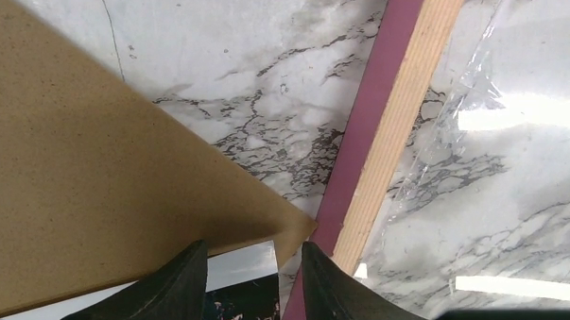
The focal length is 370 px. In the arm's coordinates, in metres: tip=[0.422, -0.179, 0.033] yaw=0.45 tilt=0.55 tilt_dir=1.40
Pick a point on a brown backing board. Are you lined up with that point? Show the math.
Brown backing board: at (92, 188)
Where the gripper would land: (246, 237)
Gap right in the image ≈ -0.055 m
Gap up in the image ≈ 0.031 m
Image right, in the arm's axes = (cos(yaw), sin(yaw)) = (cos(0.45), sin(0.45)) = (0.900, 0.435)
Image up, in the arm's axes = (-sin(yaw), cos(yaw)) = (-0.435, 0.900)
Move = gap right × image right + gap up × image up = -0.055 × (0.900, 0.435) + 0.031 × (-0.435, 0.900) = (-0.063, 0.004) m
Goal = tip + move = (0.422, -0.179) + (-0.063, 0.004) = (0.359, -0.175) m
Distance to move = √((-0.063)² + 0.004²) = 0.063 m
Lined up (within 0.02 m)? 0.063 ≥ 0.02, so no
